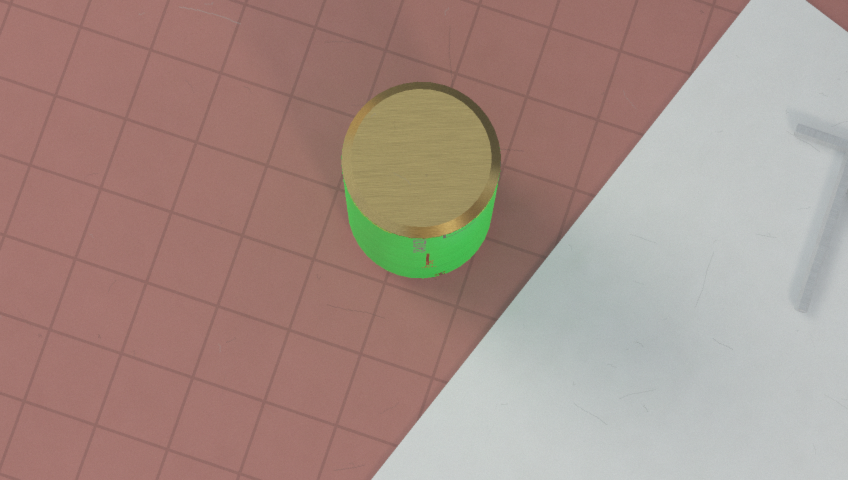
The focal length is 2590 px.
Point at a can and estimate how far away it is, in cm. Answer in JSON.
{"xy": [420, 178], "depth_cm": 106.5}
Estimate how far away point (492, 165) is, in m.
1.066
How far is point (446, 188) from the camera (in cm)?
106.4
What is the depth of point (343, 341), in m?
1.177
